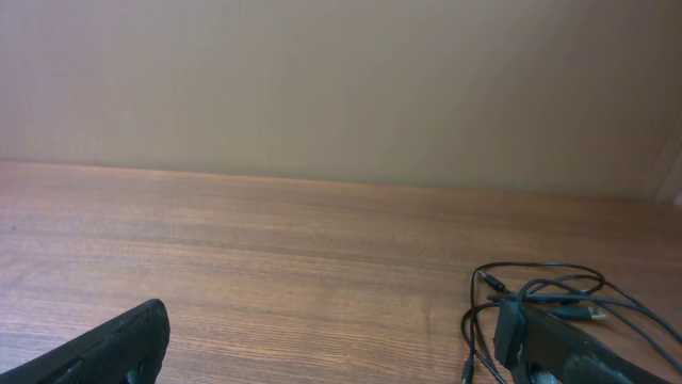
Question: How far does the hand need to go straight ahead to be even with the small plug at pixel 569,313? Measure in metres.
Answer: 0.195m

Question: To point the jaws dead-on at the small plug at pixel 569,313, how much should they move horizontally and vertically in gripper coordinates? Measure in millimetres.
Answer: 234mm right / 186mm down

